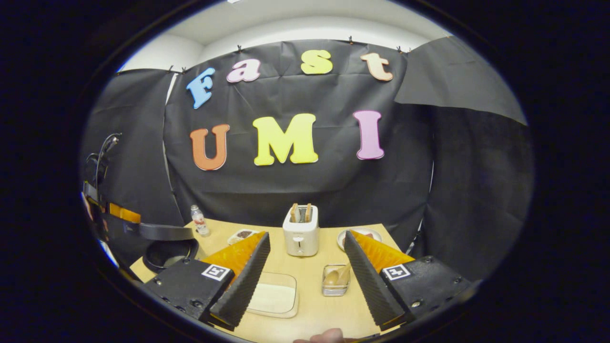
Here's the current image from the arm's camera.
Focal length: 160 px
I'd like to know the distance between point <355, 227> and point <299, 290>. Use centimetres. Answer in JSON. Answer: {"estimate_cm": 42.9}
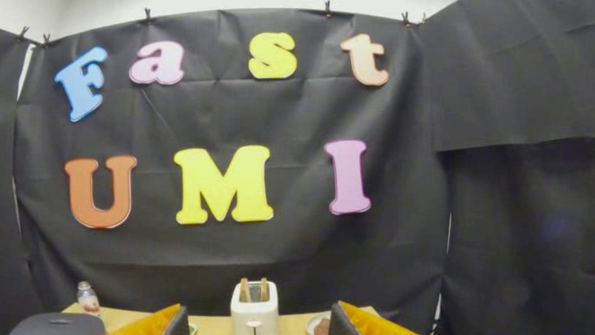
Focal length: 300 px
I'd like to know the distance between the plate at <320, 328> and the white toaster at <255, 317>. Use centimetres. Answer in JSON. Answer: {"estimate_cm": 23.9}
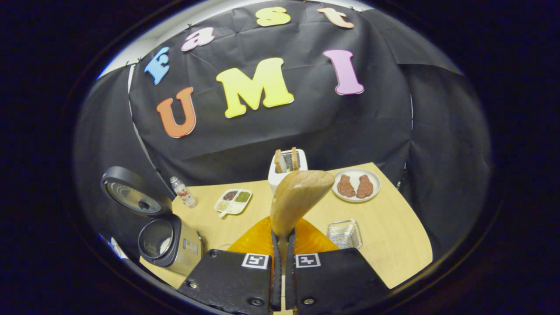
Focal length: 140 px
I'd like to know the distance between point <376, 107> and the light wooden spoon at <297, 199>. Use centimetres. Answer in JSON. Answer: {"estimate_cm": 83.5}
